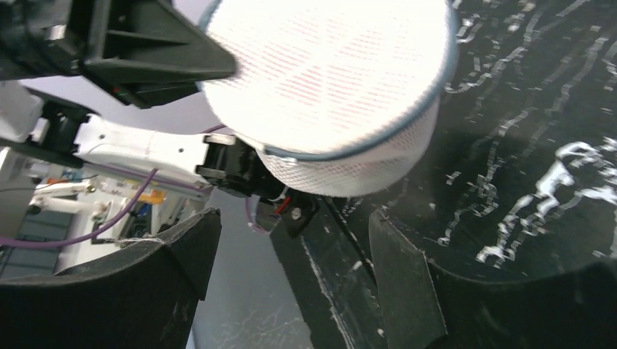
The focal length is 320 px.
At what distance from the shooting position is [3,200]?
77.4cm

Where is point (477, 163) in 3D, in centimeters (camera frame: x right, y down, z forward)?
(16.2, -1.4, 30.2)

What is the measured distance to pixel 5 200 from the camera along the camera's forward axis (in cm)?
78.1

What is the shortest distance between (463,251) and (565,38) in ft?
0.688

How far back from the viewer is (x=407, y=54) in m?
0.185

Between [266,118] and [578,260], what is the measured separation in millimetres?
241

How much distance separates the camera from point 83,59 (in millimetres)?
189

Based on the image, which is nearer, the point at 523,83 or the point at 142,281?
the point at 142,281

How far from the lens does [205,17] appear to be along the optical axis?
0.714 feet

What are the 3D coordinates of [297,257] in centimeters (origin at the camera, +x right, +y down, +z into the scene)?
(-1.6, 11.7, 46.4)

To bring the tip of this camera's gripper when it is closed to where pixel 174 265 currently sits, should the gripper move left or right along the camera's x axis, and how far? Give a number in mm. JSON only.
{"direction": "left", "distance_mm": 33}

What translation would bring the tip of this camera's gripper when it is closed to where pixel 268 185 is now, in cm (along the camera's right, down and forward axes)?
(-5.5, -0.5, 34.3)

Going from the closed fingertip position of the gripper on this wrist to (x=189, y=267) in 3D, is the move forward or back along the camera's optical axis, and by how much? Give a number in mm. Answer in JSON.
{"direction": "back", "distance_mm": 41}

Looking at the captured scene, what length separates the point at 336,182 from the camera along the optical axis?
0.205m

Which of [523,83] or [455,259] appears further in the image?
[523,83]

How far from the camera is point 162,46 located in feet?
0.658

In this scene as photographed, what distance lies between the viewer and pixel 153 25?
0.672 ft

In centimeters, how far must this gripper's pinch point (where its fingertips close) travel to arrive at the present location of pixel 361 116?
7.1

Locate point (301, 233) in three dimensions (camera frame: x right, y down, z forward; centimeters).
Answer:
(-1.1, 8.4, 47.7)

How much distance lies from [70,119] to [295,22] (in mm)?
418

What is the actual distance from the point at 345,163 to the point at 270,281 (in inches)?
14.37

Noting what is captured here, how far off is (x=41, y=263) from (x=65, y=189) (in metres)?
1.647

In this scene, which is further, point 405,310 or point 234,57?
point 234,57

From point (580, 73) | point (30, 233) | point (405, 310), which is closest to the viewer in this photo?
point (405, 310)

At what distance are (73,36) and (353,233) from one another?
12.90 inches

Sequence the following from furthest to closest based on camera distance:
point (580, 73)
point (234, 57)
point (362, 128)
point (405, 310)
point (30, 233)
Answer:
point (30, 233) > point (580, 73) > point (234, 57) > point (362, 128) > point (405, 310)

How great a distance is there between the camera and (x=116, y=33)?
0.191m
